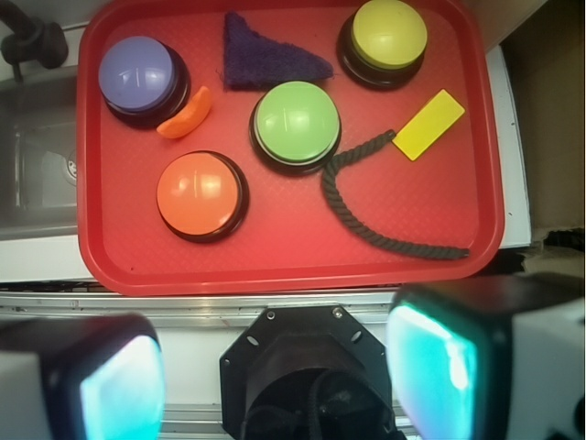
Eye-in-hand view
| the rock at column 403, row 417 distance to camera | not visible |
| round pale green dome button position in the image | column 295, row 122 |
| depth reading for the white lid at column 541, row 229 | no white lid visible |
